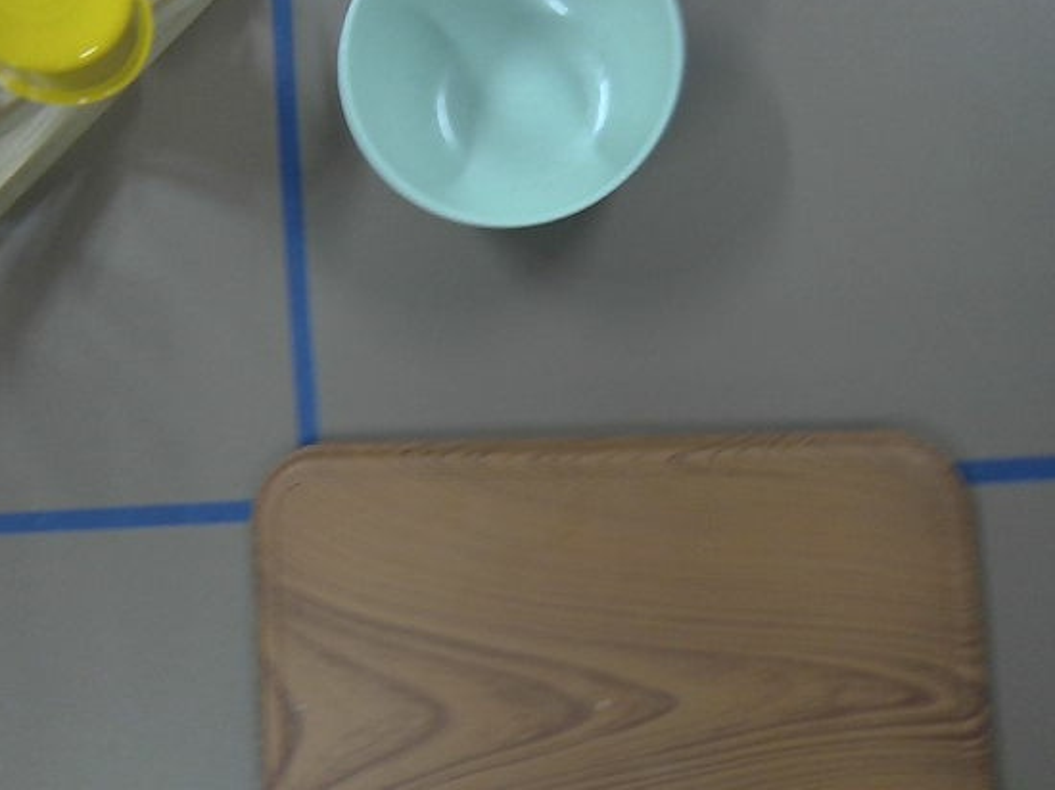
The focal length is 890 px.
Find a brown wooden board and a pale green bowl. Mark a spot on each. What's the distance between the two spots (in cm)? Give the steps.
Brown wooden board: at (739, 608), depth ≈ 36.2 cm
Pale green bowl: at (509, 75), depth ≈ 39.7 cm
Difference in the image plane ≈ 24.5 cm
Depth difference = 39.7 − 36.2 = 3.5 cm
Total distance = √(difference in the image plane² + depth difference²) = √(24.5² + 3.5²) = 24.7 cm
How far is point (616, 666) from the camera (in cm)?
36.7
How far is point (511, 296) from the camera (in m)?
0.397
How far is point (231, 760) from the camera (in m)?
0.397
